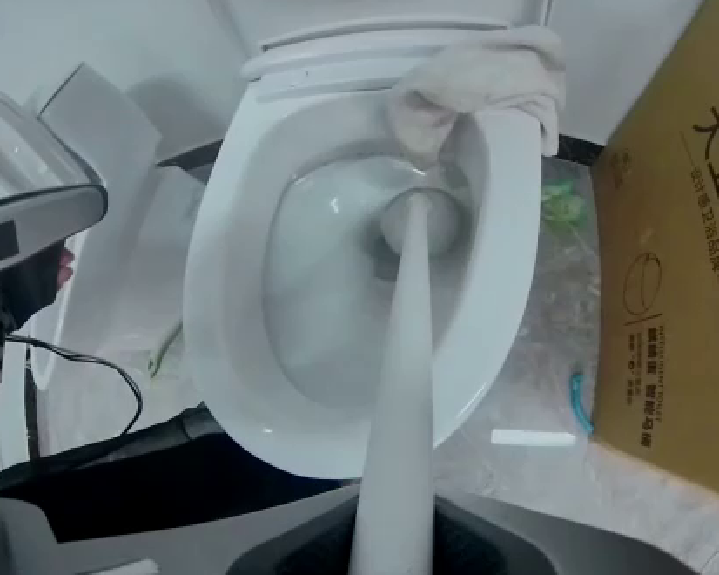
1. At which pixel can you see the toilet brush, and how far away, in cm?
<396, 426>, 8 centimeters
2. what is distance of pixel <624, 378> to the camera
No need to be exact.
The depth is 37 centimeters.
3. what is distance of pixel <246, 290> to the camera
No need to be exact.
Pixel <246, 290> sits about 29 centimeters away.
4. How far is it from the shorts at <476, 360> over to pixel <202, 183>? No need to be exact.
The camera can't see the shorts from here.
